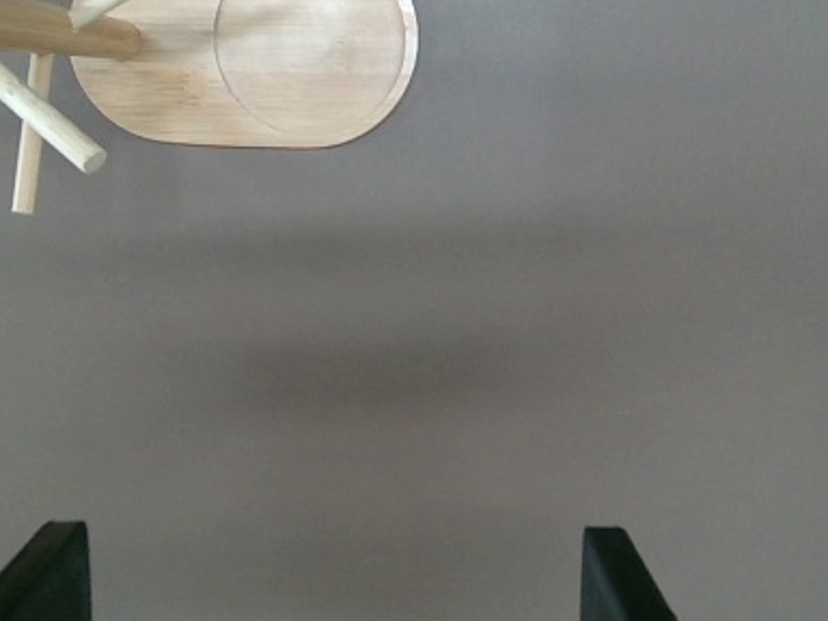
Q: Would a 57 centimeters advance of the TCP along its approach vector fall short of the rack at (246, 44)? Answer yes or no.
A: No.
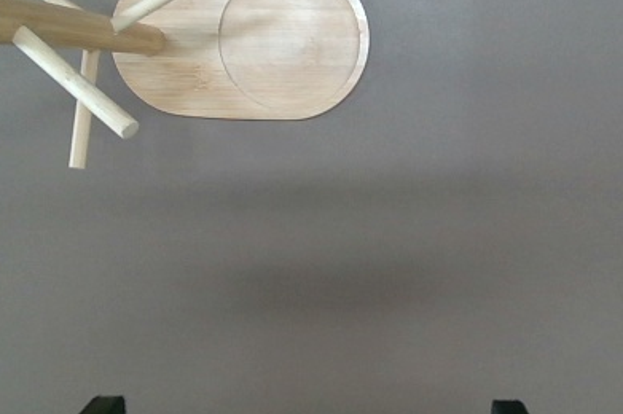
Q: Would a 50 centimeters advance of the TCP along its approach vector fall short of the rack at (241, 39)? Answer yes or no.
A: No.
